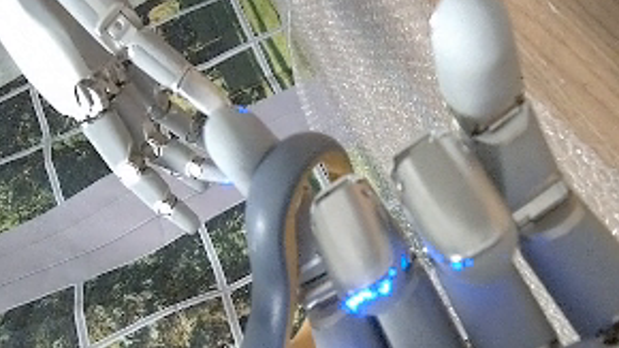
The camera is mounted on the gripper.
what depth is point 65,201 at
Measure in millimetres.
841 mm
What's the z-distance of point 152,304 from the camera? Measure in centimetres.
69.8 cm
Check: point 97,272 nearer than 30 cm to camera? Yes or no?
no
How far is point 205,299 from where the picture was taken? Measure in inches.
27.2 in
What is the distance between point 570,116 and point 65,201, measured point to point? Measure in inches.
31.7 in
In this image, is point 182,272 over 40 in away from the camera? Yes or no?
no
